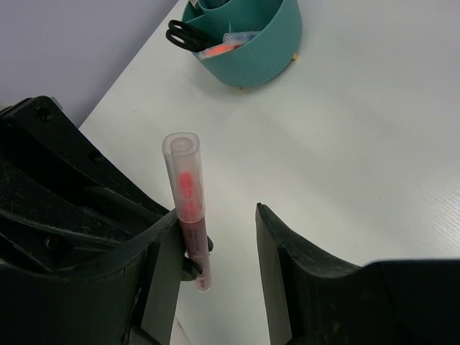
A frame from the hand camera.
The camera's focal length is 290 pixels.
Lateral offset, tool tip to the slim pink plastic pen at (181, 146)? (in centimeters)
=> 1.2 centimeters to the left.
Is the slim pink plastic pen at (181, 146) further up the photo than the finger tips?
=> Yes.
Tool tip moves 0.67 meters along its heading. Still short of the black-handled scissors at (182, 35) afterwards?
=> No.
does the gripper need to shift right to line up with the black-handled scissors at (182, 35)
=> No.
